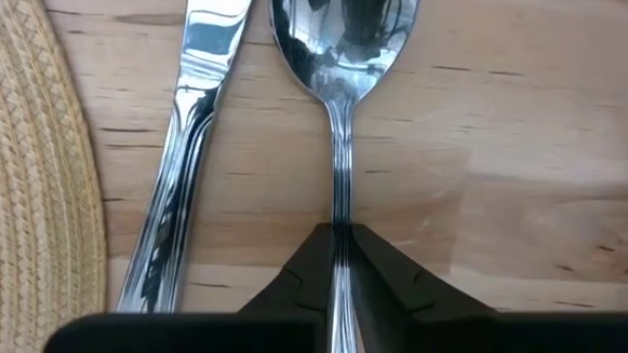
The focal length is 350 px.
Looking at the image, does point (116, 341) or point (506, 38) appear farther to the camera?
point (506, 38)

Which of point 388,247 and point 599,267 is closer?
point 388,247

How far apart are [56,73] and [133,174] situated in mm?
33

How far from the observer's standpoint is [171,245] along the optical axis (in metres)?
0.101

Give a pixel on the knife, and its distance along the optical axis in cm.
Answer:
(187, 121), 9.7 cm

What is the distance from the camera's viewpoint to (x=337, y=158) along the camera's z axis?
4.08 inches

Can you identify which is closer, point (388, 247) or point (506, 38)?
point (388, 247)

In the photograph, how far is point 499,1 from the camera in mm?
104

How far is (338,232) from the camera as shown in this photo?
104 mm

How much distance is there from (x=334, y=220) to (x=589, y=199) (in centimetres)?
8.9

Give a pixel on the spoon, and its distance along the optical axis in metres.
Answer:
(344, 45), 0.093 metres

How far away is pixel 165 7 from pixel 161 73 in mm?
18

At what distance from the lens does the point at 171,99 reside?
9.7 centimetres

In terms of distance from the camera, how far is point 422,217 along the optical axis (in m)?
0.113

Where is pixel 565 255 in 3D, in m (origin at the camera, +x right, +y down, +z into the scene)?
(0.088, 0.028, 0.122)

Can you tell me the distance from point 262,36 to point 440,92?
5.5 cm

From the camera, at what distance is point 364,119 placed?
0.105 metres

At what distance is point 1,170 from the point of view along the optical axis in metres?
0.093

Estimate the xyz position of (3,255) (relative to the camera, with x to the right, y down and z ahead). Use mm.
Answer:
(-89, 23, 97)
